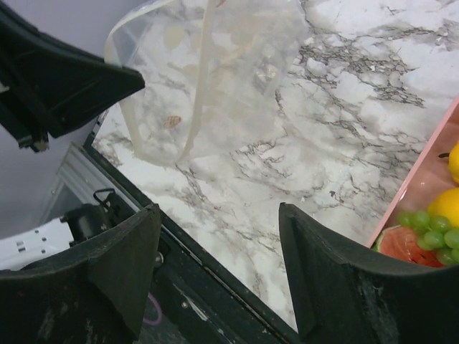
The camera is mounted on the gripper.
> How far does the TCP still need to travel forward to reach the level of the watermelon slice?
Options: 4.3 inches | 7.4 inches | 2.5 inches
2.5 inches
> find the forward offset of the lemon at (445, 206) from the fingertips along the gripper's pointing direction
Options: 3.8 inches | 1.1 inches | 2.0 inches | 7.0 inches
3.8 inches
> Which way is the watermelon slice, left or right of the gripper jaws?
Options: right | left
right
